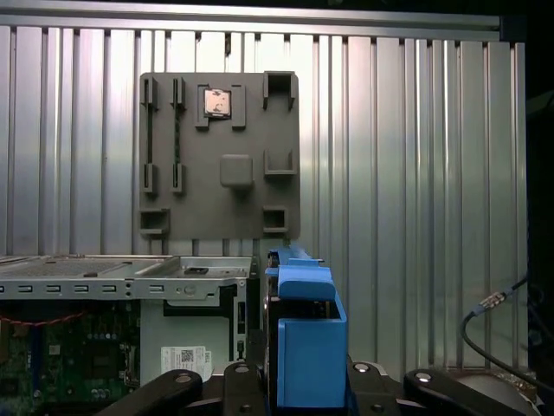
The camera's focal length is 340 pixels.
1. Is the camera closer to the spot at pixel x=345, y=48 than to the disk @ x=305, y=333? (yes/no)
no
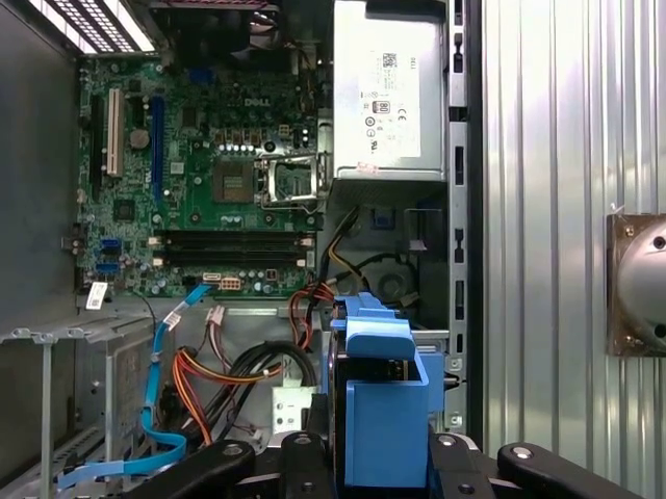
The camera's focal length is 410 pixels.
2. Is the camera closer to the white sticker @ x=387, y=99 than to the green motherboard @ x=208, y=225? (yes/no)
yes
